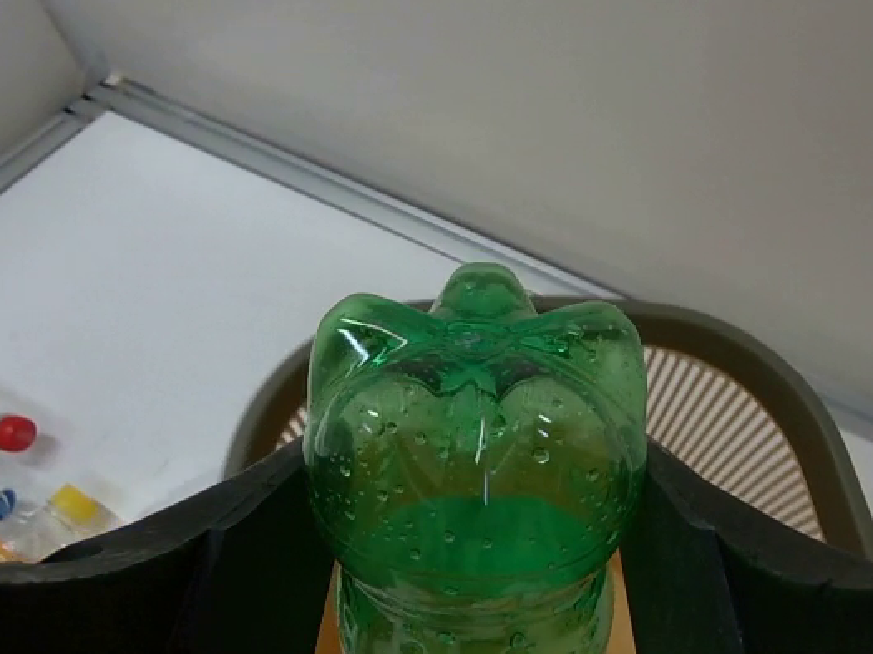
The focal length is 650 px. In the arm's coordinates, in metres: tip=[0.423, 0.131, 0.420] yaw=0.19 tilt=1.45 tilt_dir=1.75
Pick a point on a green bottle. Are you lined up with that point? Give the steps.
Green bottle: pixel (477, 442)
Where the gripper would land if lowered vertically: (478, 437)
Offset right in the image ~ 0.000 m
Offset up in the image ~ -0.019 m
Image right, in the arm's axes = (cos(yaw), sin(yaw)) = (cos(0.19), sin(0.19)) = (0.982, 0.189)
Image up, in the arm's axes = (-sin(yaw), cos(yaw)) = (-0.189, 0.982)
Move = offset right * image right + offset up * image up = 0.000 * (0.982, 0.189) + (-0.019) * (-0.189, 0.982) = (0.004, -0.019) m
Goal = tip + move = (0.423, 0.131) + (0.004, -0.019) = (0.427, 0.112) m
Length of the move = sqrt(0.004**2 + (-0.019)**2) = 0.019 m
Lined up (within 0.02 m)? 0.019 < 0.02, so yes
